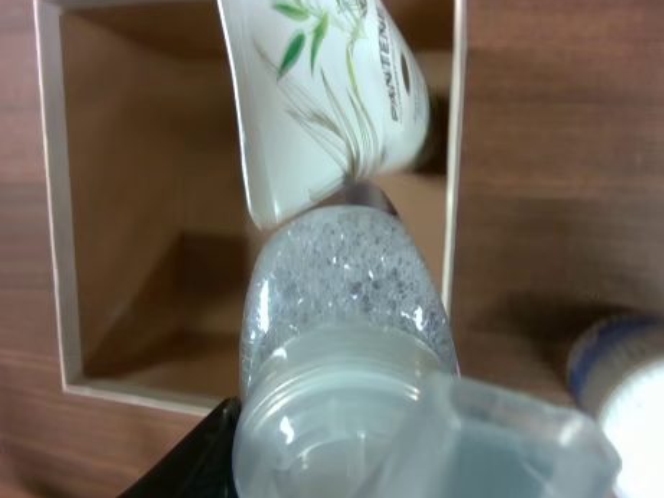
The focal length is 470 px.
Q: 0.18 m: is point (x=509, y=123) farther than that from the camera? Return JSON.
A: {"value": true}
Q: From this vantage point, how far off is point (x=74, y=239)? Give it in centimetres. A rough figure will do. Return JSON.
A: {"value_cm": 23}
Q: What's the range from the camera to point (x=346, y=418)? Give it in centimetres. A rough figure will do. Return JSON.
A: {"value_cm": 7}
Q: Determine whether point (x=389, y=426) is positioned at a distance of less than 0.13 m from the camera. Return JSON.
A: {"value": true}
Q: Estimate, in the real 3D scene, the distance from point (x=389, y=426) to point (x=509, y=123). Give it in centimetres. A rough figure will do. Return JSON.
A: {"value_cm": 23}
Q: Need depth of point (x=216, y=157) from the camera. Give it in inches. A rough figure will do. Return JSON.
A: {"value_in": 12}
